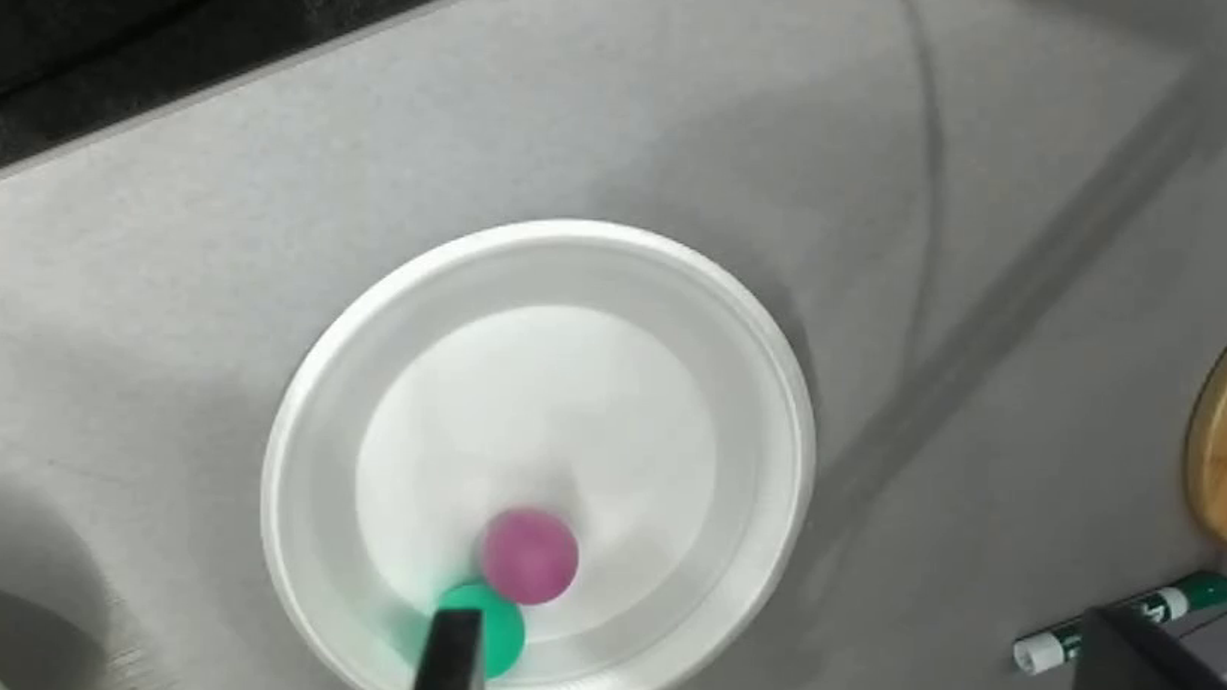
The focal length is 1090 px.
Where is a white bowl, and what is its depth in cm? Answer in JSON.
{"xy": [554, 372], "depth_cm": 43.6}
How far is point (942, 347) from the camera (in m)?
0.485
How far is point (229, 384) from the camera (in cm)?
40.9
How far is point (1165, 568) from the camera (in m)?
0.586
